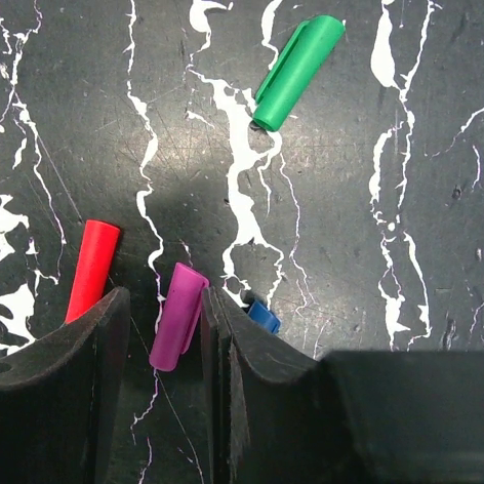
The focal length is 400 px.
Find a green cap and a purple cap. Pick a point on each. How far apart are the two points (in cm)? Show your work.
Green cap: pixel (316, 36), depth ≈ 13.7 cm
Purple cap: pixel (182, 308), depth ≈ 15.3 cm
Gap in the image plane ≈ 10.6 cm
Depth gap = 15.3 − 13.7 = 1.6 cm
Straight-line distance = √(gap in the image plane² + depth gap²) = √(10.6² + 1.6²) = 10.7 cm
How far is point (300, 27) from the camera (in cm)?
14.2
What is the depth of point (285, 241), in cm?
15.8
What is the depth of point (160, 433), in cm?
17.0
